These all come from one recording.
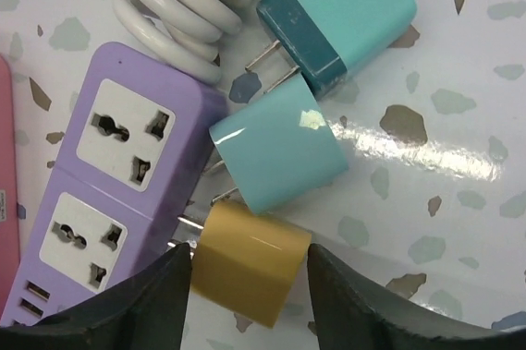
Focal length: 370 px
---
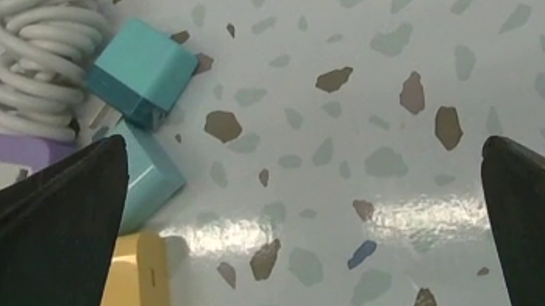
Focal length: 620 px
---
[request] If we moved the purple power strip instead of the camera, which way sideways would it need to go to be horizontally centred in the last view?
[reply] Right.
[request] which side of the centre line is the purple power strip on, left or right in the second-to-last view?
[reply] Left.
